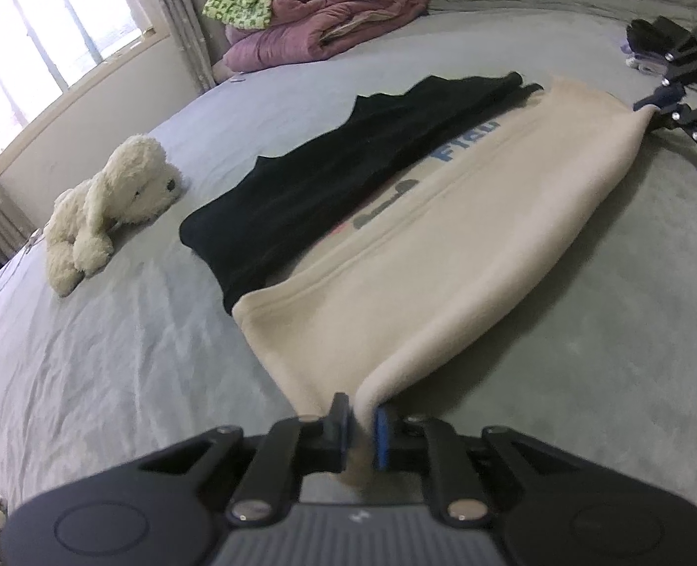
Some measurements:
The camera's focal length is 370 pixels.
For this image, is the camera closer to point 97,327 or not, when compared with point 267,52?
yes
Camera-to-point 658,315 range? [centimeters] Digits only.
14.2
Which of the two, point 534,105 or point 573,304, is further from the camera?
point 534,105
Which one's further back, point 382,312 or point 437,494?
point 382,312
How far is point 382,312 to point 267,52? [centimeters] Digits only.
109.8
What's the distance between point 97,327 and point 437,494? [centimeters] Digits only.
40.0
